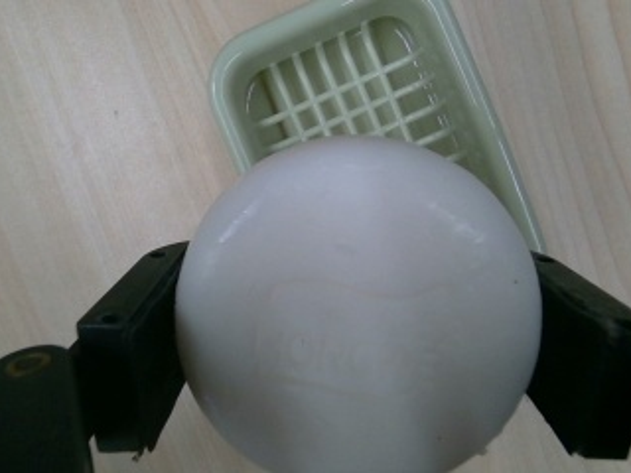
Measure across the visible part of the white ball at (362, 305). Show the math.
True span ≈ 6.1 cm
Edges: (178, 305), (539, 305)
Span in pixels = 539 − 178 = 361 px
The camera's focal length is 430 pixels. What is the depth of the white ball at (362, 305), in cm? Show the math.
Depth = focal length × true span ÷ span in pixels = 430 × 6.1 ÷ 361 = 7.3 cm
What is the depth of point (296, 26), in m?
0.14
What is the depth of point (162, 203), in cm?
17.7
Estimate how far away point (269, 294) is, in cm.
6.9
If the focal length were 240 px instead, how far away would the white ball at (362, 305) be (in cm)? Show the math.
Depth = focal length × true span ÷ span in pixels = 240 × 6.1 ÷ 361 = 4.1 cm
